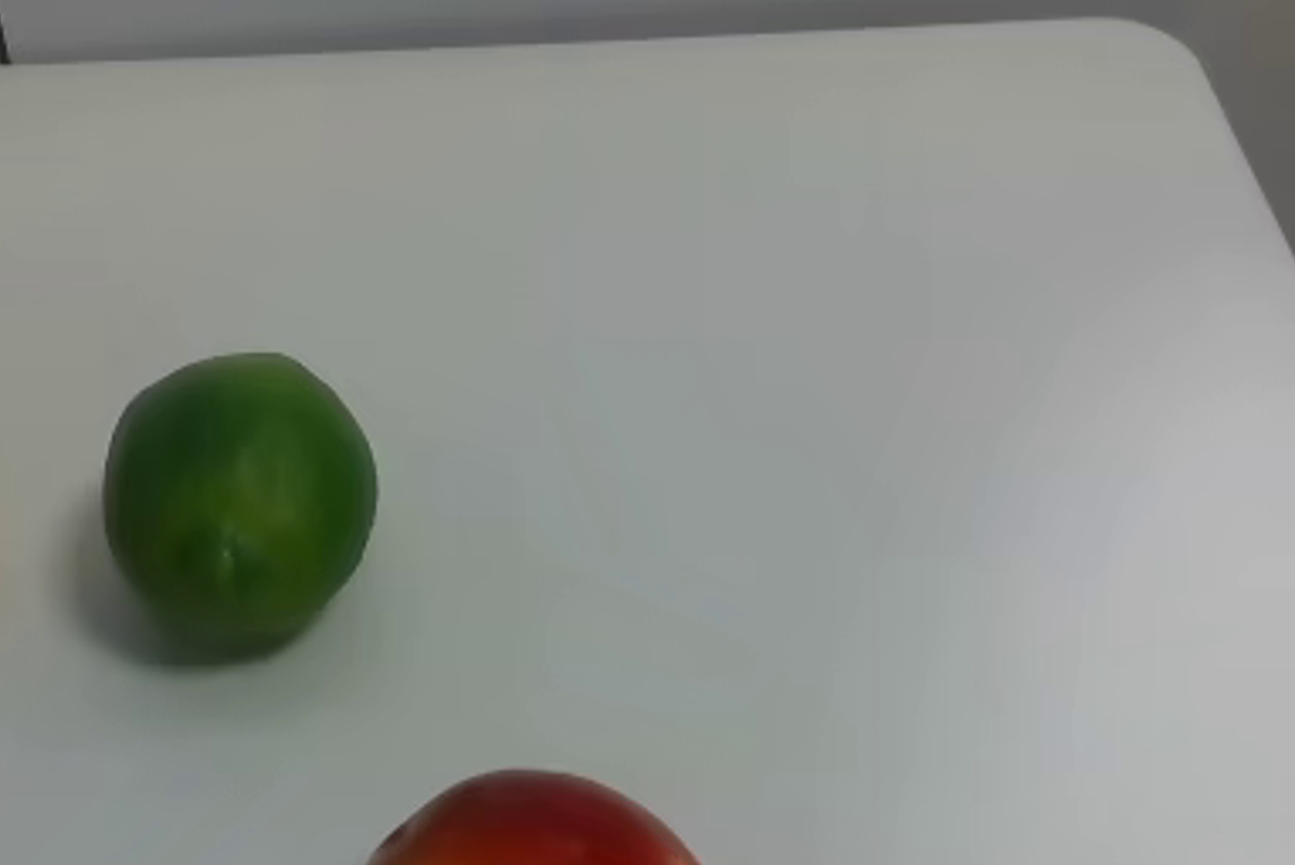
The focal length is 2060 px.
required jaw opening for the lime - 66 millimetres
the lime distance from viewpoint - 477 millimetres
